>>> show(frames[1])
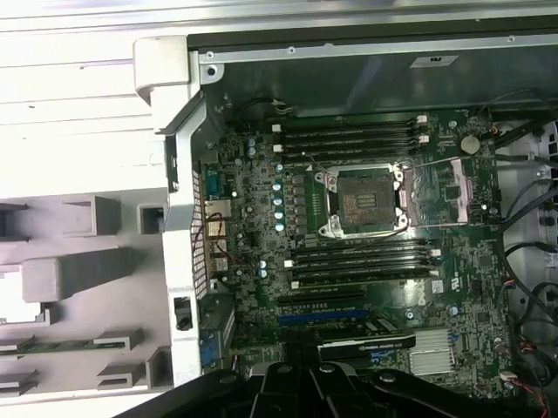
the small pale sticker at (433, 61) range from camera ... 251 mm
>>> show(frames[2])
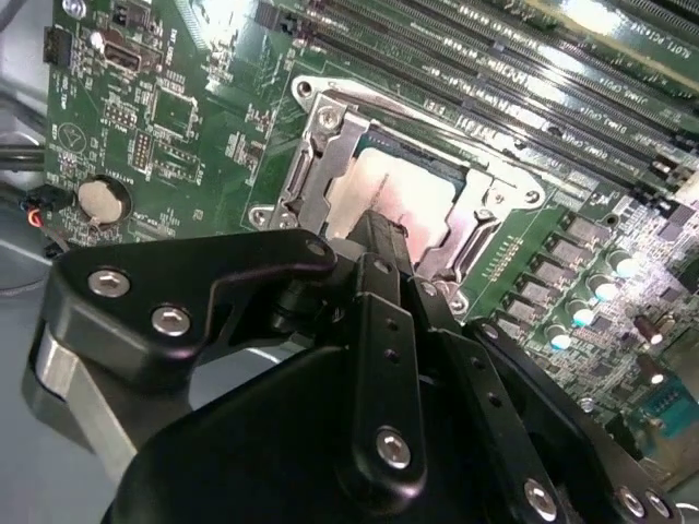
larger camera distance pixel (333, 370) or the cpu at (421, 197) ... The cpu at (421, 197)
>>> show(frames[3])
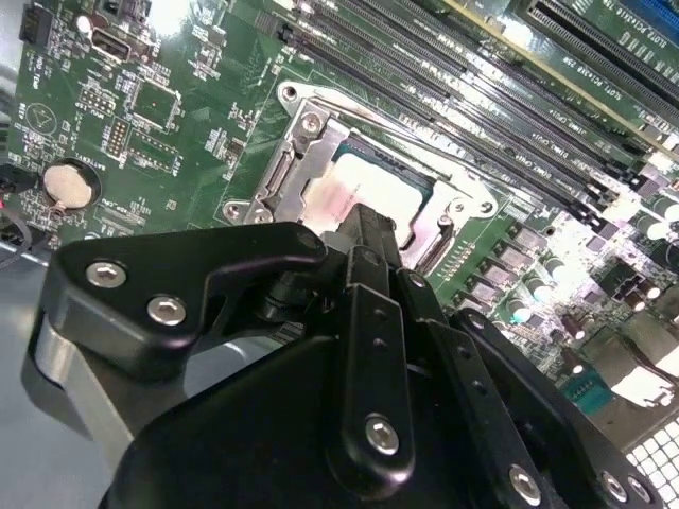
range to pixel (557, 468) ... 87 mm
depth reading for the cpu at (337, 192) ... 173 mm
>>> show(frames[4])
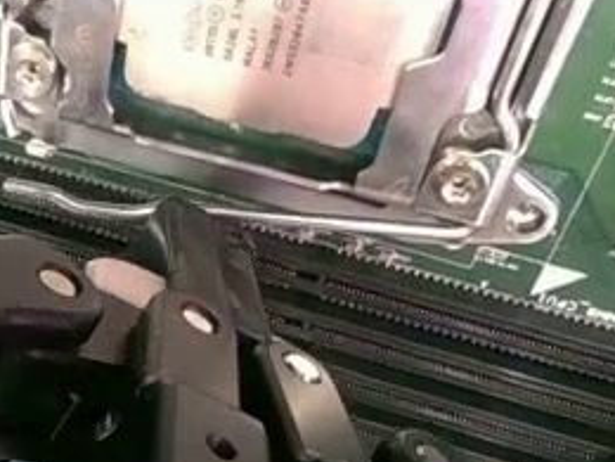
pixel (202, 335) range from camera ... 115 mm
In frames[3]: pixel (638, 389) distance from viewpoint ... 189 mm
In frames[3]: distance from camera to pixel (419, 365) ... 98 mm
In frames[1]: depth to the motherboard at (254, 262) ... 355 mm
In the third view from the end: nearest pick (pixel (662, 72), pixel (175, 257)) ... Pixel (175, 257)
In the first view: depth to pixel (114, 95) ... 375 mm
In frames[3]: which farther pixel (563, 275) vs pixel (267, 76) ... Pixel (563, 275)
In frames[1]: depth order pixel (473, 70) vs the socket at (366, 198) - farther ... The socket at (366, 198)
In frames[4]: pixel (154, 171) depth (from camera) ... 164 mm
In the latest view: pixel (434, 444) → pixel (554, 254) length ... 49 mm
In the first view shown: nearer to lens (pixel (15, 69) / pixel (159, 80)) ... Pixel (159, 80)
